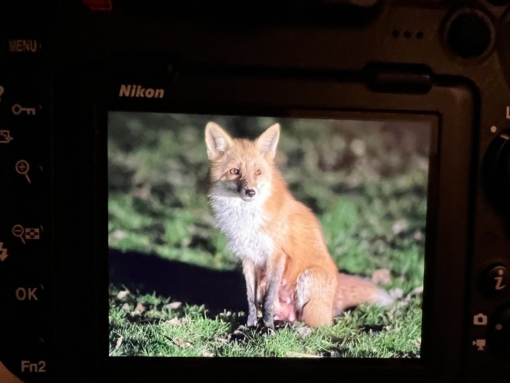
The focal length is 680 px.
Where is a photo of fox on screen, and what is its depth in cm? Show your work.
Pixel: (266, 237)
Edge pixels: (110, 232), (424, 239)
Size in the image = √((424 − 110)² + (239 − 232)²) = 314 px
Actual size ≈ 6.4 cm
Depth = focal length × actual size ÷ size in the image = 680 × 6.4 ÷ 314 = 13.9 cm
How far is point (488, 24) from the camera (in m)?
0.135
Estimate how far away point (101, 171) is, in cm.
13.6
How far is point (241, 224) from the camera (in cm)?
13.8
